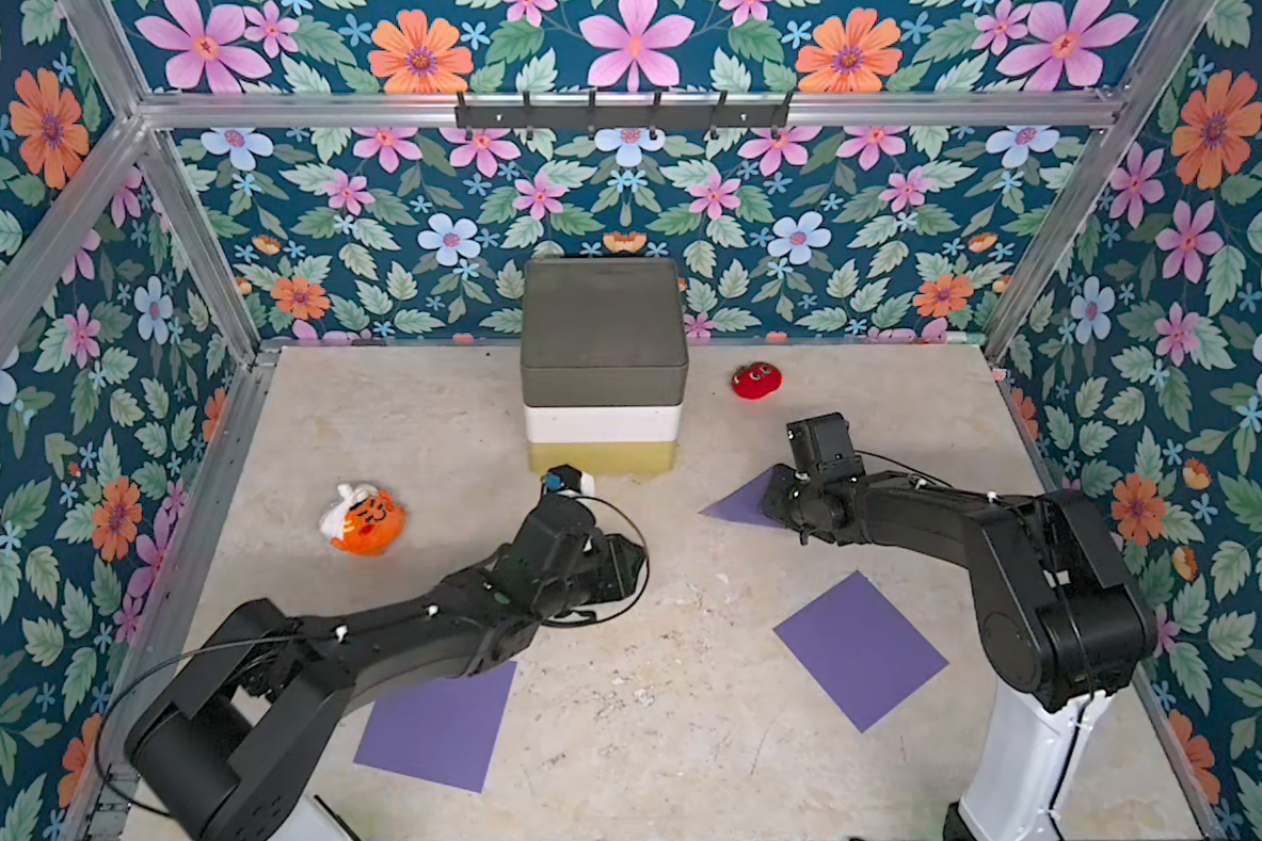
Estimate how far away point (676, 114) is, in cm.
94.4
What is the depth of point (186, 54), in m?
0.906
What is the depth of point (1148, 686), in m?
0.937
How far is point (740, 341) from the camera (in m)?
1.260
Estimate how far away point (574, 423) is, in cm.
99.4
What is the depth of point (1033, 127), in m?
0.989
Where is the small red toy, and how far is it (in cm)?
(754, 382), 113.8 cm
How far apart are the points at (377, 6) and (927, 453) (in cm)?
89.6
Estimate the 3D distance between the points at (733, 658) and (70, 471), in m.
0.779
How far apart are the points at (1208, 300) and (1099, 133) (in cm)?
25.5
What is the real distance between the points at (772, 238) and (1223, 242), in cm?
50.5
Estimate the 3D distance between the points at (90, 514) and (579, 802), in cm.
64.1
